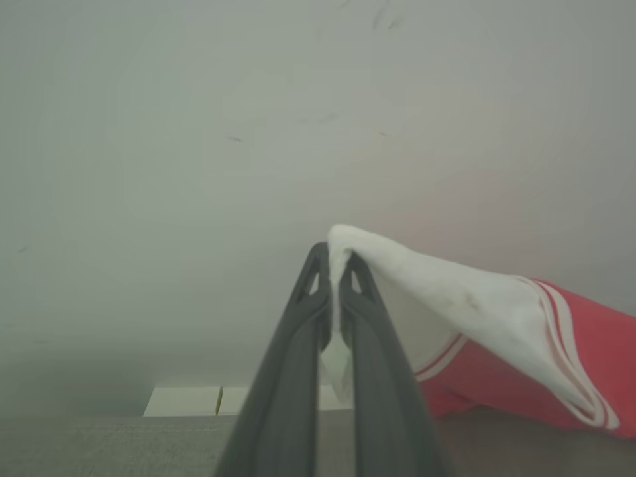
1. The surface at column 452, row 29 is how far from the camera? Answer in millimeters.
Somewhere near 228 millimeters.
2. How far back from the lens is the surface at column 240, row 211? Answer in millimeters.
Its depth is about 316 millimeters.
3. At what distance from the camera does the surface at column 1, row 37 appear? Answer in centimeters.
Close to 24.3 centimeters.
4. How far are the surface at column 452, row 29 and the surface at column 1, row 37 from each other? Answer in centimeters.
The distance is about 33.6 centimeters.
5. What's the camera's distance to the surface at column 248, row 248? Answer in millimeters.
That's 338 millimeters.
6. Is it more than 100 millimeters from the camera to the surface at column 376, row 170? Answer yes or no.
Yes.
